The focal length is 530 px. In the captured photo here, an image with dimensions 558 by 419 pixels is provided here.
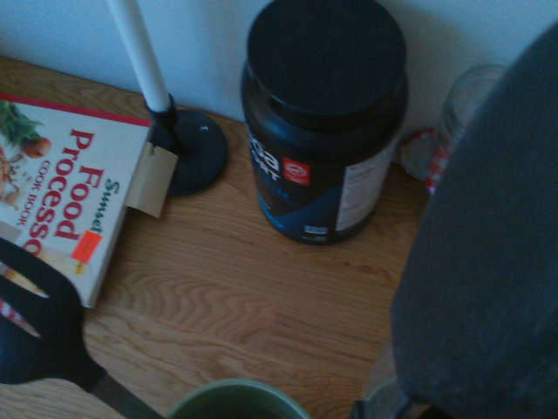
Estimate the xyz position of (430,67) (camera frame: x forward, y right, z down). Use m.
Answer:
(0.447, 0.126, -0.115)

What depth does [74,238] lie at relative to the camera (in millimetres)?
513

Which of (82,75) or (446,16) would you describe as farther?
(82,75)

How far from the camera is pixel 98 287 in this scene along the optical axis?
0.506 m

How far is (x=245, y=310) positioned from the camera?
1.692 feet

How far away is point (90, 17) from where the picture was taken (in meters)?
0.518

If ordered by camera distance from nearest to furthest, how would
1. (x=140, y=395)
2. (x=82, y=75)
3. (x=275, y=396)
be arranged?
(x=275, y=396) → (x=140, y=395) → (x=82, y=75)

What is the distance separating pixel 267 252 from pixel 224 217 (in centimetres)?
5.9

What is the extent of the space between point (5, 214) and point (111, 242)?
0.362ft

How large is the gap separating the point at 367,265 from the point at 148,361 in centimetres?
23.0

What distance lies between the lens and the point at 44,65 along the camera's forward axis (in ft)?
2.048

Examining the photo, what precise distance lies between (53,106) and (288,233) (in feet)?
0.942

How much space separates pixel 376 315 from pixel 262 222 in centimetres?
14.7

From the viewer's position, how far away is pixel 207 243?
0.543m

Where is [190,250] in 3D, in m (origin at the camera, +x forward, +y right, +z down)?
(0.540, -0.092, 0.047)

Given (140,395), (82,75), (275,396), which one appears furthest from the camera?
(82,75)

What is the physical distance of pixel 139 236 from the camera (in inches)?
21.50

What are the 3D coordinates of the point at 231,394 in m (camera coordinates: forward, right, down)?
(0.375, -0.034, 0.134)

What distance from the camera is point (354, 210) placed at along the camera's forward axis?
468 mm

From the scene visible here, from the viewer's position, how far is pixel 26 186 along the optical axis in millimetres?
535

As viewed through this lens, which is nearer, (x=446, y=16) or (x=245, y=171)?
(x=446, y=16)

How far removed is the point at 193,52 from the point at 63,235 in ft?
0.710

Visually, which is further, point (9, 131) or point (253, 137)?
point (9, 131)
